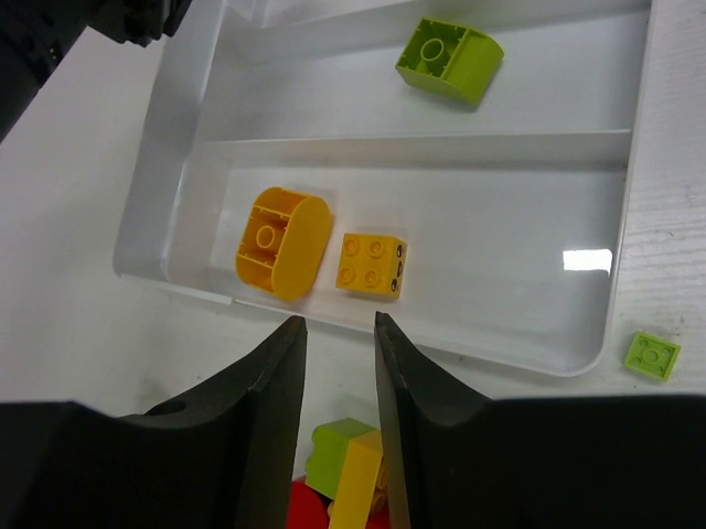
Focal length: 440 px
farther from camera: the spot at pixel (655, 212) or the spot at pixel (337, 35)?
=> spot at pixel (337, 35)
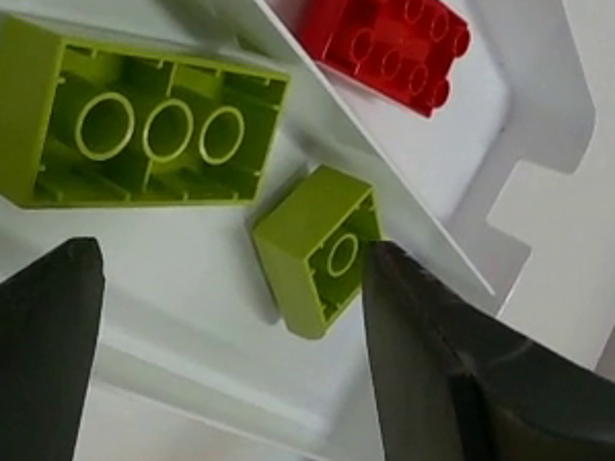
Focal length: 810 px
farther from camera: the spot at pixel (576, 149) or the spot at pixel (198, 357)?
=> spot at pixel (576, 149)
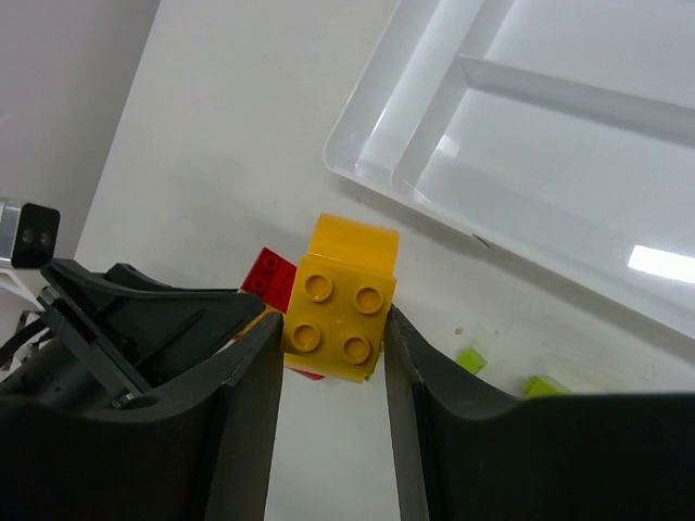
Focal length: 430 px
farther from camera: the spot at pixel (415, 132) or the spot at pixel (37, 127)?
=> spot at pixel (37, 127)
